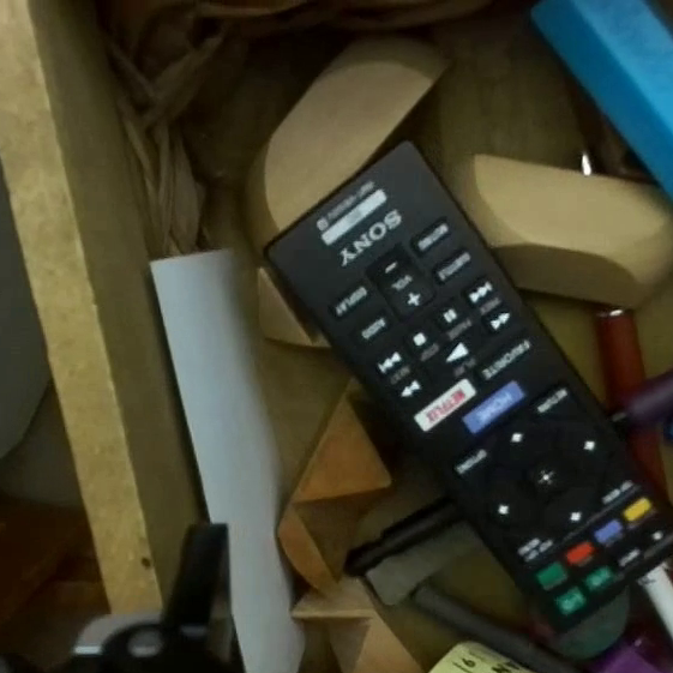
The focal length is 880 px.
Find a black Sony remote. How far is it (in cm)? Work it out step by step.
Position in the image: (479, 384)
Edges: (329, 194), (625, 592)
Size in pixels = √((625 - 329)² + (592 - 194)²) = 496 px
Physical size ≈ 12.3 cm
Distance = focal length × physical size / size in pixels = 880 × 12.3 / 496 = 21.8 cm
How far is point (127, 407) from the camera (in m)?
0.17
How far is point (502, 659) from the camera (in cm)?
26.8
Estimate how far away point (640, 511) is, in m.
0.22
